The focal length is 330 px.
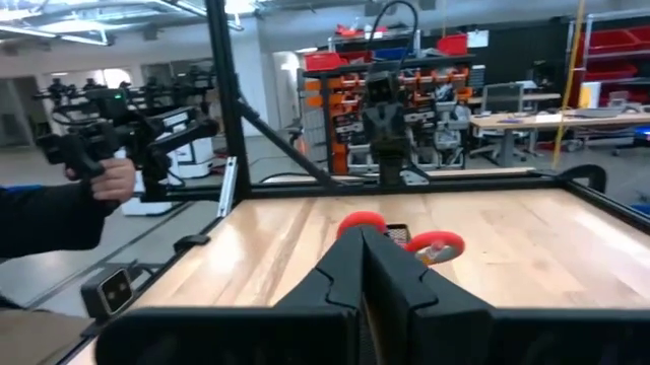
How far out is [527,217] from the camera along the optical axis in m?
0.58

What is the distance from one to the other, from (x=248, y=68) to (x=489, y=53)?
3.12 metres

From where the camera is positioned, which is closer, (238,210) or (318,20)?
(238,210)

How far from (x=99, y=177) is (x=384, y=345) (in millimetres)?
572

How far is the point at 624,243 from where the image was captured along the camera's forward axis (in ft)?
1.55

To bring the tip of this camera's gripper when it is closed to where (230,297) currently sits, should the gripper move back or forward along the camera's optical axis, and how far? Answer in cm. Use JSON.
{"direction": "forward", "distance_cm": 30.3}

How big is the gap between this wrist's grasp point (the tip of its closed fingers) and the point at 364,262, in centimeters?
2.4

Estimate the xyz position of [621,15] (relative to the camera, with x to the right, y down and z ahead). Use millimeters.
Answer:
(3570, -2039, 3969)

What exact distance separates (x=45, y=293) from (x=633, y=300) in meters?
2.79

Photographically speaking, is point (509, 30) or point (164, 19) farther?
point (164, 19)

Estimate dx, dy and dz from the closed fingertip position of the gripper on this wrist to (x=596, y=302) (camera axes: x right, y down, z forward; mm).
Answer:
(287, 113, 250)

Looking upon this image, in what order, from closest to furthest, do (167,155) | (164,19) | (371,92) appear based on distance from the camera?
(371,92) → (167,155) → (164,19)

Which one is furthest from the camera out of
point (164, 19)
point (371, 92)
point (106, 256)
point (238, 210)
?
point (164, 19)

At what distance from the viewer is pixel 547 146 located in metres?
3.44

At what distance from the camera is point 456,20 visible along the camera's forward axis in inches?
162.27

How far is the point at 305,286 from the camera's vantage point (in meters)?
0.07

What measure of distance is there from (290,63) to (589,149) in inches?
154.48

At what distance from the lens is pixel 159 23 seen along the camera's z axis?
4506mm

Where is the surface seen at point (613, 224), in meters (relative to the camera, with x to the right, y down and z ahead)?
(0.467, 0.066, 0.530)

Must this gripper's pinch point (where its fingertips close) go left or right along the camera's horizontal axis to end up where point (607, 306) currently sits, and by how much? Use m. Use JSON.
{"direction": "right", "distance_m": 0.294}

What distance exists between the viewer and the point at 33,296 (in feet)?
6.73

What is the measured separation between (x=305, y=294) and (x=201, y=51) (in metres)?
5.23

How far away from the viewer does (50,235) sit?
522 mm

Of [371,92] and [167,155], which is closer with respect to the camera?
[371,92]

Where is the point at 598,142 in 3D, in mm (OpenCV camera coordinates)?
(3188, -484, 3817)

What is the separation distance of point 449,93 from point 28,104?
5428 mm

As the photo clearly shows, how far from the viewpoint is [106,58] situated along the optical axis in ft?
14.88
